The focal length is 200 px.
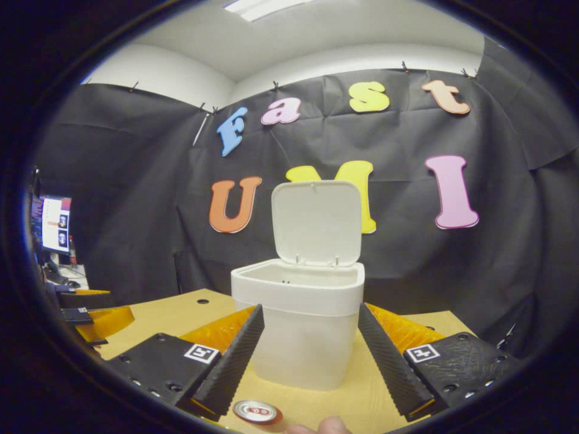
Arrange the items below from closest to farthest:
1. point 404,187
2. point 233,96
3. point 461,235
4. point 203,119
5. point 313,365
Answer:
point 313,365
point 461,235
point 404,187
point 203,119
point 233,96

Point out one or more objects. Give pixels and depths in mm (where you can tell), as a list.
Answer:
- can (256, 412)
- bin (300, 337): 224 mm

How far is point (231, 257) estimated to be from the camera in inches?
33.35

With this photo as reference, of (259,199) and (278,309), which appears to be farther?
(259,199)

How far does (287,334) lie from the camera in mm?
231

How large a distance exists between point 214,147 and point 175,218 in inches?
21.27

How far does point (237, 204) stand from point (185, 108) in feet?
3.363

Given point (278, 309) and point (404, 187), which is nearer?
point (278, 309)

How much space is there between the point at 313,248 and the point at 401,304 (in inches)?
17.08

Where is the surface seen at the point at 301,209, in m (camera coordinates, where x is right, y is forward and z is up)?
(0.028, 0.436, 0.019)

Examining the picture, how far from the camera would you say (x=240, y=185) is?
35.95 inches

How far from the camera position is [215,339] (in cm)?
8.5

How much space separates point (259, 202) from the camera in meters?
0.843

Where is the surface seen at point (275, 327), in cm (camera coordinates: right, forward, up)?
(-2.5, 23.7, -18.0)

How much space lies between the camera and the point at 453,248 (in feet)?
1.475

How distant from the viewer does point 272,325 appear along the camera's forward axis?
23.9 cm

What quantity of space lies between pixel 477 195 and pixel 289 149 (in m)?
0.804

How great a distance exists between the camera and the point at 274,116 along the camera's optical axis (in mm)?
906
